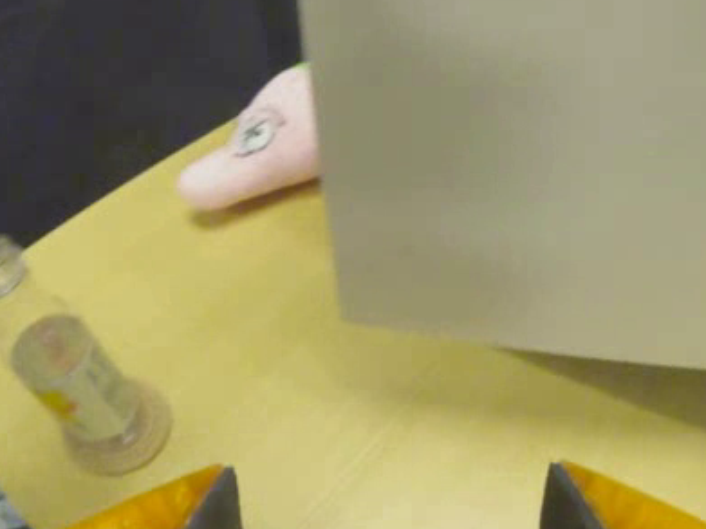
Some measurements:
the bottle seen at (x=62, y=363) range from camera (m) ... 0.286
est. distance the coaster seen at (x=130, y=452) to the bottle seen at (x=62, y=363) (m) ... 0.090
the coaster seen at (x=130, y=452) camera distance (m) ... 0.335
